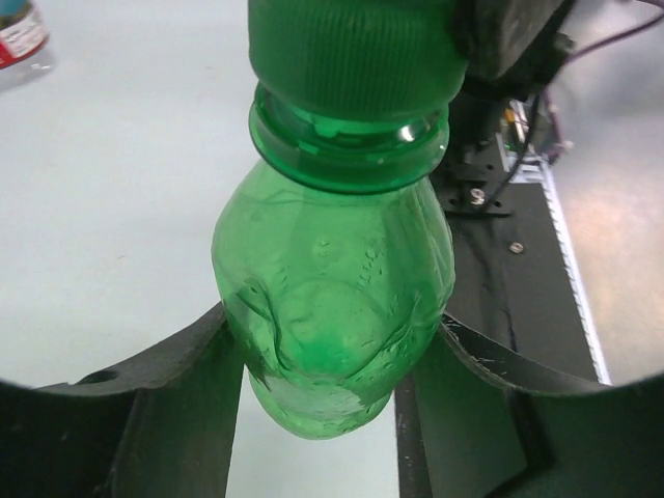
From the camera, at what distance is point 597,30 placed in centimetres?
49.3

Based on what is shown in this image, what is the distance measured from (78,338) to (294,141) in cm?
28.9

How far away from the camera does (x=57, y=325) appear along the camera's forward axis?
0.287 metres

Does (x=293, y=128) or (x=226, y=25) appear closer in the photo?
(x=293, y=128)

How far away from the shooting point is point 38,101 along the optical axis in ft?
1.243

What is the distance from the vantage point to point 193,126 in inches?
14.91

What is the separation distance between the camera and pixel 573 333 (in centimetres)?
31.1

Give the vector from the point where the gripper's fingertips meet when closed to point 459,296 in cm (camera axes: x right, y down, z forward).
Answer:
(9.9, 1.7, 17.0)

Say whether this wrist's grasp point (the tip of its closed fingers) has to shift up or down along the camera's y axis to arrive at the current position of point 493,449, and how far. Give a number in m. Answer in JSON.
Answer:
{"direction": "down", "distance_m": 0.018}

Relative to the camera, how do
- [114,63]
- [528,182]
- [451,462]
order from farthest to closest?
1. [114,63]
2. [528,182]
3. [451,462]

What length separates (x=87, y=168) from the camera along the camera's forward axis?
349 millimetres

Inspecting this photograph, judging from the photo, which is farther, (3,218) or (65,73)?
(65,73)

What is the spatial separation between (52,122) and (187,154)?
0.426 feet

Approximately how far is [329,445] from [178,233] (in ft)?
0.648

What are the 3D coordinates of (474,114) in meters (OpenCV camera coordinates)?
(0.116, -0.115, 0.337)

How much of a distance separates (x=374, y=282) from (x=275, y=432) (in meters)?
0.221

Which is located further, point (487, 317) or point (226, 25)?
point (226, 25)

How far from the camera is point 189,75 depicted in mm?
409

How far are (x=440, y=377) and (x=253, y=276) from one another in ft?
0.182

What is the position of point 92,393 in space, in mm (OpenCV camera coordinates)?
(-36, 21, 59)

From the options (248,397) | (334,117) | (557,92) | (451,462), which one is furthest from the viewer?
(557,92)

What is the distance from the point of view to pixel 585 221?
361 millimetres

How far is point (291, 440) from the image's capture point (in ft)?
0.872

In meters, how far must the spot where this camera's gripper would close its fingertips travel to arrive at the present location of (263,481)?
0.171

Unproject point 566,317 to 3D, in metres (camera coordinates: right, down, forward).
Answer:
(0.182, 0.052, 0.316)

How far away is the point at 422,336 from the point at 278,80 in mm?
68

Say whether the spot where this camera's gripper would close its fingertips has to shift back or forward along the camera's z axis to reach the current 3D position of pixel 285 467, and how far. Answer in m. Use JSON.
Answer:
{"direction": "forward", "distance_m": 0.109}
